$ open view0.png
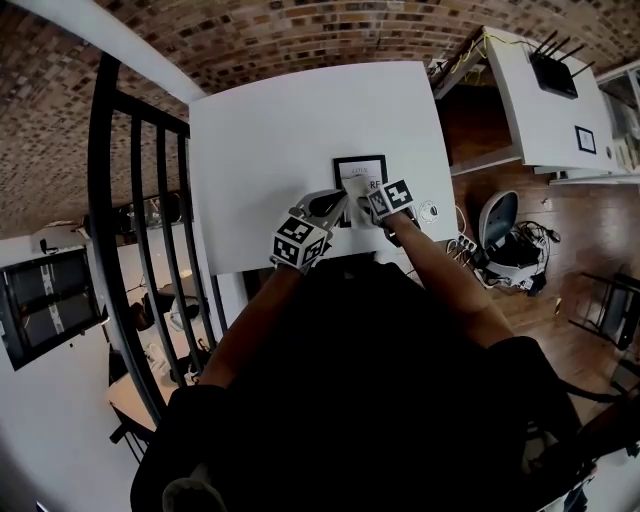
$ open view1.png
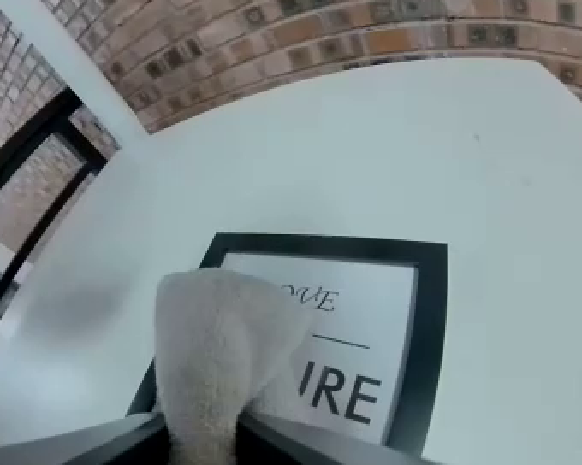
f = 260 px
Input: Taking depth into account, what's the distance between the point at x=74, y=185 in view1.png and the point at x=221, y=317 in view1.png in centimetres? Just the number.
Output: 90.0
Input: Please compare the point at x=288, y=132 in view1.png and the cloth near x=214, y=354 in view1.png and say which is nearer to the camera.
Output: cloth near x=214, y=354 in view1.png
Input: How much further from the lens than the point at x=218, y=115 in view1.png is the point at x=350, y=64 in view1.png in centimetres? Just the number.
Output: 16.6
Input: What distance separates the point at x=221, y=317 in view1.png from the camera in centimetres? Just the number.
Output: 9.8
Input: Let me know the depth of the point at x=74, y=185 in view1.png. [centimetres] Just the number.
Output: 66.3
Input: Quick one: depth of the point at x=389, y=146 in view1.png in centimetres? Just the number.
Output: 23.0
